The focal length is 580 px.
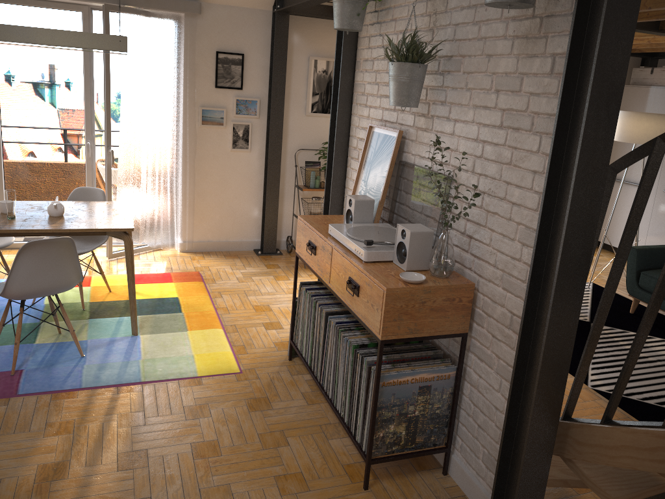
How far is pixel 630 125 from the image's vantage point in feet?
17.1

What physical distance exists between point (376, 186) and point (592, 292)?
3.31m

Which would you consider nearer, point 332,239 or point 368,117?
point 332,239

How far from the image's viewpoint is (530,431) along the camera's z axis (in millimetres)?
2078

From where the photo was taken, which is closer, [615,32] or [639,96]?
[615,32]

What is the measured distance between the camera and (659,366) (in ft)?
13.3

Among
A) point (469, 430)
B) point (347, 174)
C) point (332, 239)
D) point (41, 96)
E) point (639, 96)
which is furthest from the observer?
point (639, 96)

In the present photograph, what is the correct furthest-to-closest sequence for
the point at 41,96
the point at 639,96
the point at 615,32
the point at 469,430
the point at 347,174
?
the point at 639,96
the point at 41,96
the point at 347,174
the point at 469,430
the point at 615,32

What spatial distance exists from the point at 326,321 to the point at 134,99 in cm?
315

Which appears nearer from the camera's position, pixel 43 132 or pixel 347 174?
pixel 347 174

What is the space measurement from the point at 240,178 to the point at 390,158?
9.41 feet

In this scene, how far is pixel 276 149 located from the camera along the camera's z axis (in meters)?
5.64

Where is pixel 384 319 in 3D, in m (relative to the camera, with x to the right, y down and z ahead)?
(0.22, 0.39, 2.38)

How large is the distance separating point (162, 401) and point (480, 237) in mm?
1924

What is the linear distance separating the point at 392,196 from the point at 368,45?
106cm

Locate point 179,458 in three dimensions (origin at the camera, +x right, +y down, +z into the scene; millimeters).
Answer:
(-715, 1091, 2691)

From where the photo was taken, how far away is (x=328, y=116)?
5896 mm

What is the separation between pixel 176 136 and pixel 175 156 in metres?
0.18

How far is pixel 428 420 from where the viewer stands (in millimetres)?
2629

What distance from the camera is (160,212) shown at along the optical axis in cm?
557

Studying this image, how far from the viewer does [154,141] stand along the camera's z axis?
209 inches

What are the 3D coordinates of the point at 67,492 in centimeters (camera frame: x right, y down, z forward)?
(-112, 112, 242)

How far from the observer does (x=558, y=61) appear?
2050mm
